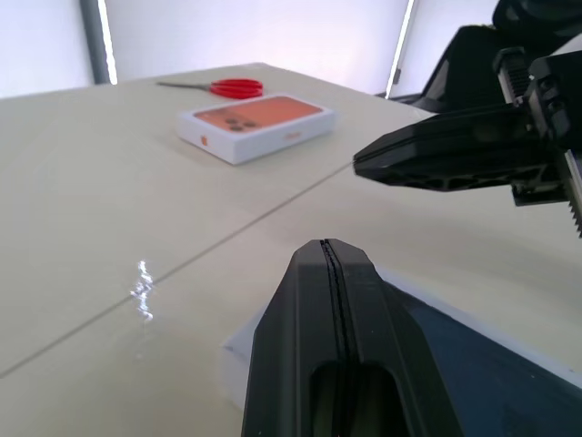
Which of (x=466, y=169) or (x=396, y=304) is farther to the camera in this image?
(x=466, y=169)

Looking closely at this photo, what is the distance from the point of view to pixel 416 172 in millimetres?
155

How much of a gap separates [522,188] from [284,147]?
29.9cm

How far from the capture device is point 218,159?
38.0 centimetres

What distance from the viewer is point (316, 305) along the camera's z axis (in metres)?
0.066

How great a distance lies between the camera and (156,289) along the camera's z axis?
8.76 inches

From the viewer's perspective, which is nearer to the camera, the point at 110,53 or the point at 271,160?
the point at 271,160

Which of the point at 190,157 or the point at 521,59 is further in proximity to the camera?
the point at 190,157

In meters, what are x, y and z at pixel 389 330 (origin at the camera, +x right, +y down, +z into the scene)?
(0.017, 0.020, 0.063)

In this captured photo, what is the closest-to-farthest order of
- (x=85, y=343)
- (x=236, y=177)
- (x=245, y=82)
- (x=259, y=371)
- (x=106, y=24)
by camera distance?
(x=259, y=371) < (x=85, y=343) < (x=236, y=177) < (x=245, y=82) < (x=106, y=24)

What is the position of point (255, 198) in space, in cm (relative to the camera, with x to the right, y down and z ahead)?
(-3.1, -1.8, 32.4)

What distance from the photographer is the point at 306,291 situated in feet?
0.226

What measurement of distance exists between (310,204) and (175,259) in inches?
5.19

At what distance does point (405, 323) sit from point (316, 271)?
0.066 feet

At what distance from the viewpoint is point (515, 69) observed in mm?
144

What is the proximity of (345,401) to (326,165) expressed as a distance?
0.353 meters

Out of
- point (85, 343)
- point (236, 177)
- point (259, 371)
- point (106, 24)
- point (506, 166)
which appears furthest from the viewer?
point (106, 24)

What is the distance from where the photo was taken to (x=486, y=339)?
0.190 metres

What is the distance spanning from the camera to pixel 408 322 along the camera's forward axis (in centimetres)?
6.6

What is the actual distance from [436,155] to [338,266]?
9.4 centimetres

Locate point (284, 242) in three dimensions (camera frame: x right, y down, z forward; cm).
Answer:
(-0.5, 1.8, 27.6)

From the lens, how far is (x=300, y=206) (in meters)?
0.321

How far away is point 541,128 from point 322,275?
0.107m
